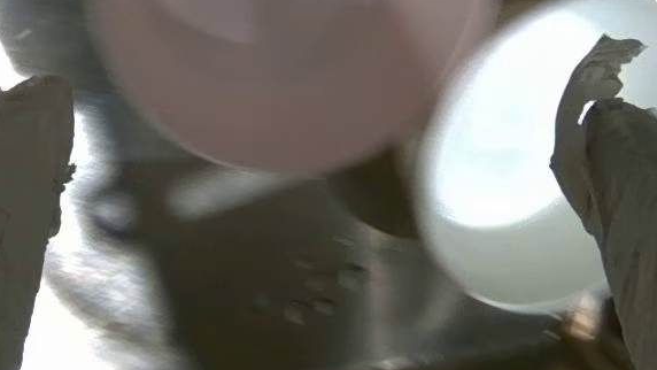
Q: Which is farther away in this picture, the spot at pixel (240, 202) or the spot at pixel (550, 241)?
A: the spot at pixel (550, 241)
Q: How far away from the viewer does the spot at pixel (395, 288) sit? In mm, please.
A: approximately 331 mm
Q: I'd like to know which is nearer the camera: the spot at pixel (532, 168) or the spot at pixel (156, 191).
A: the spot at pixel (156, 191)
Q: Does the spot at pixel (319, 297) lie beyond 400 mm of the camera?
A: no
